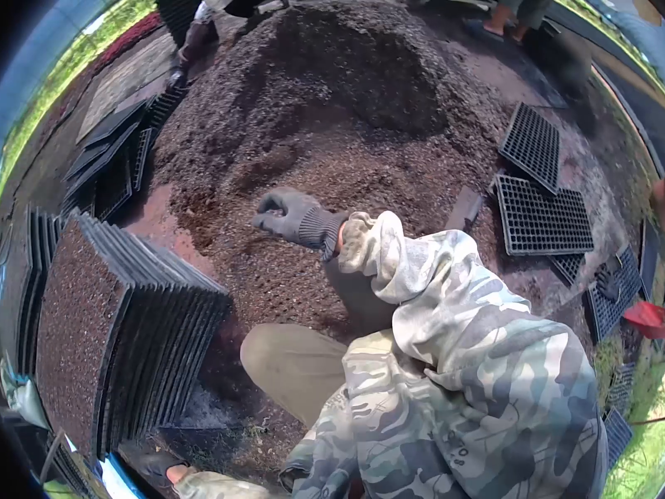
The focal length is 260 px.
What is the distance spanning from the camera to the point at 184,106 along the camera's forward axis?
844mm

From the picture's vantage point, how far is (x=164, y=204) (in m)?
0.864

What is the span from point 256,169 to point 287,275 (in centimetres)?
36.0

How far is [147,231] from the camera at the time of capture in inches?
32.72

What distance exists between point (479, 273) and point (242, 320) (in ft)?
2.224

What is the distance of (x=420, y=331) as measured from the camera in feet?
0.798

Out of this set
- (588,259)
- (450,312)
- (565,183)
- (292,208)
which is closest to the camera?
(450,312)

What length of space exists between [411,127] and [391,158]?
133 mm

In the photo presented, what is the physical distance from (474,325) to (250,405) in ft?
2.550

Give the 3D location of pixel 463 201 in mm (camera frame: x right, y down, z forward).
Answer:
(438, -165, 770)

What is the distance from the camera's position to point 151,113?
873mm

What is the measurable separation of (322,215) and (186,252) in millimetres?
692

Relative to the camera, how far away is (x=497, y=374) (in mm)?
138

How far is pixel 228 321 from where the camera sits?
747 mm

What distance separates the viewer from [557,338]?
0.381 ft

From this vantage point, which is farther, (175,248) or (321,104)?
(175,248)

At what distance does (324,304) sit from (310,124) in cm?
56.5

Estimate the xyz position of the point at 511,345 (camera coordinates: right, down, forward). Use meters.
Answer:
(0.129, 0.071, 0.143)

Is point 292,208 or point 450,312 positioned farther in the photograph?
point 292,208

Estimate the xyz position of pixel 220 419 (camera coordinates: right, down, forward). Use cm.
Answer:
(-40.2, 58.4, 68.2)

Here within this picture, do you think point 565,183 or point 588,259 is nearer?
point 588,259

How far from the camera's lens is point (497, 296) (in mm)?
234

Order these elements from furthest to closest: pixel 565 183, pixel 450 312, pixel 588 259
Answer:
pixel 565 183, pixel 588 259, pixel 450 312
